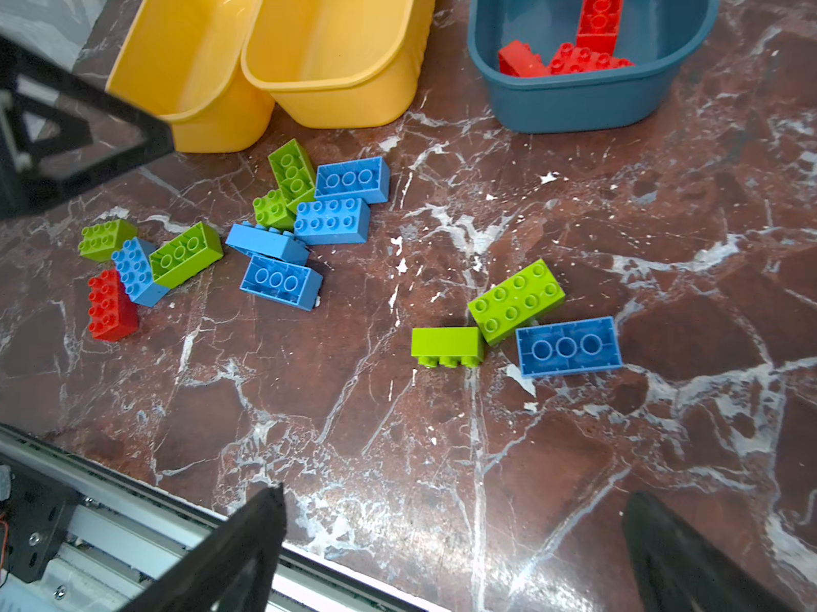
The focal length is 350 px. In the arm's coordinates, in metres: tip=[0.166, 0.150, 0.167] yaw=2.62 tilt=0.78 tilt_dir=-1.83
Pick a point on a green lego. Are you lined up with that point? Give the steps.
Green lego: pixel (447, 347)
Going straight down, the gripper lands at: (502, 449)
Offset right in the image ≈ -0.033 m
Offset up in the image ≈ 0.065 m
Image right, in the arm's axes = (cos(yaw), sin(yaw)) = (cos(2.62), sin(2.62)) = (-0.867, 0.498)
Image up, in the arm's axes = (-sin(yaw), cos(yaw)) = (-0.498, -0.867)
Move = offset right × image right + offset up × image up = -0.033 × (-0.867, 0.498) + 0.065 × (-0.498, -0.867) = (-0.004, -0.073) m
Target = tip + move = (0.166, 0.150) + (-0.004, -0.073) = (0.162, 0.077) m
Distance to move = √((-0.004)² + (-0.073)²) = 0.073 m
Lined up (within 0.02 m)? 0.073 ≥ 0.02, so no
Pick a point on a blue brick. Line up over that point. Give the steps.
Blue brick: pixel (576, 347)
Going straight down, the gripper lands at: (502, 449)
Offset right in the image ≈ 0.054 m
Offset up in the image ≈ 0.062 m
Image right, in the arm's axes = (cos(yaw), sin(yaw)) = (cos(2.62), sin(2.62)) = (-0.867, 0.498)
Image up, in the arm's axes = (-sin(yaw), cos(yaw)) = (-0.498, -0.867)
Move = offset right × image right + offset up × image up = 0.054 × (-0.867, 0.498) + 0.062 × (-0.498, -0.867) = (-0.078, -0.027) m
Target = tip + move = (0.166, 0.150) + (-0.078, -0.027) = (0.088, 0.123) m
Distance to move = √((-0.078)² + (-0.027)²) = 0.083 m
Lined up before moving (within 0.02 m)? 0.083 ≥ 0.02, so no
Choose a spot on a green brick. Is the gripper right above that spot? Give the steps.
Green brick: pixel (528, 294)
Going straight down, the gripper lands at: (502, 449)
Offset right in the image ≈ 0.026 m
Offset up in the image ≈ 0.100 m
Image right, in the arm's axes = (cos(yaw), sin(yaw)) = (cos(2.62), sin(2.62)) = (-0.867, 0.498)
Image up, in the arm's axes = (-sin(yaw), cos(yaw)) = (-0.498, -0.867)
Move = offset right × image right + offset up × image up = 0.026 × (-0.867, 0.498) + 0.100 × (-0.498, -0.867) = (-0.072, -0.074) m
Target = tip + move = (0.166, 0.150) + (-0.072, -0.074) = (0.094, 0.076) m
Distance to move = √((-0.072)² + (-0.074)²) = 0.103 m
Lined up (within 0.02 m)? 0.103 ≥ 0.02, so no
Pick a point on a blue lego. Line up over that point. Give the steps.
Blue lego: pixel (280, 281)
Going straight down, the gripper lands at: (502, 449)
Offset right in the image ≈ -0.190 m
Offset up in the image ≈ 0.131 m
Image right, in the arm's axes = (cos(yaw), sin(yaw)) = (cos(2.62), sin(2.62)) = (-0.867, 0.498)
Image up, in the arm's axes = (-sin(yaw), cos(yaw)) = (-0.498, -0.867)
Move = offset right × image right + offset up × image up = -0.190 × (-0.867, 0.498) + 0.131 × (-0.498, -0.867) = (0.099, -0.208) m
Target = tip + move = (0.166, 0.150) + (0.099, -0.208) = (0.265, -0.058) m
Distance to move = √(0.099² + (-0.208)²) = 0.230 m
Lined up before moving (within 0.02 m)? 0.230 ≥ 0.02, so no
